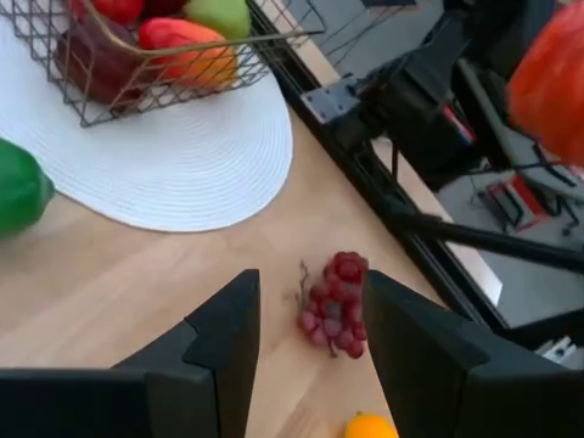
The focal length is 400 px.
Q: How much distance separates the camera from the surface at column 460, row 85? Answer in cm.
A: Approx. 97.3 cm.
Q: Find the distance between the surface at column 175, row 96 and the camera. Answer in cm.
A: Approx. 41.8 cm.
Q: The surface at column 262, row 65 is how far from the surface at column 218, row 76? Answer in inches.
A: Approx. 6.0 in.
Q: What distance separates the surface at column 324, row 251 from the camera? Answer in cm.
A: Approx. 45.6 cm.
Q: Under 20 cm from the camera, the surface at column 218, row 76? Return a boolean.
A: False
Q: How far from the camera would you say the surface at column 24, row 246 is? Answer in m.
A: Approx. 0.267 m.
